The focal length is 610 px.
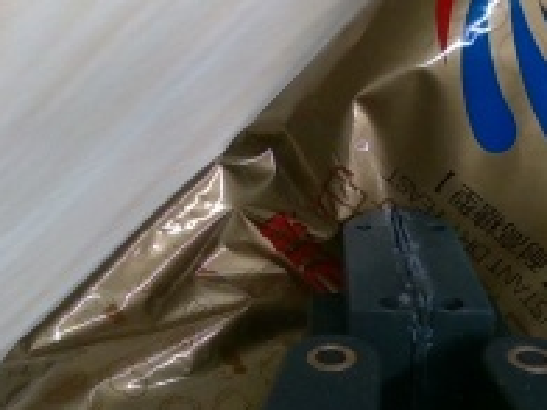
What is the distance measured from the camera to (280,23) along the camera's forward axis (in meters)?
0.133

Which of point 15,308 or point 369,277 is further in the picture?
point 15,308

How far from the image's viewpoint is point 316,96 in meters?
0.098

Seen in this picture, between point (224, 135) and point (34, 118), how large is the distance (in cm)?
3.7

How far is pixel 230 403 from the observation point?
9.2 centimetres

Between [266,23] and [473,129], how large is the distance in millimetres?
62

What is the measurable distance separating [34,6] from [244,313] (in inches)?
3.23

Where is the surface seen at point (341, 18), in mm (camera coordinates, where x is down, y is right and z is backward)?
(-41, 15, -134)

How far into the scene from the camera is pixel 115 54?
0.428 ft

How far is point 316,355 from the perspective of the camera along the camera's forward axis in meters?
0.069

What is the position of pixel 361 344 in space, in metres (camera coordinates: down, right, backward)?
(0.016, 0.010, -0.070)

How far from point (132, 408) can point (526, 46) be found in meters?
0.078

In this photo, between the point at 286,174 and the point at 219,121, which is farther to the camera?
the point at 219,121

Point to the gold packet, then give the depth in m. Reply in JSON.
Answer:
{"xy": [531, 152], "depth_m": 0.085}

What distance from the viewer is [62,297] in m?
0.110

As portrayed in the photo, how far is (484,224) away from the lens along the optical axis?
0.088 metres

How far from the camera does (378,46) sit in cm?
9.4
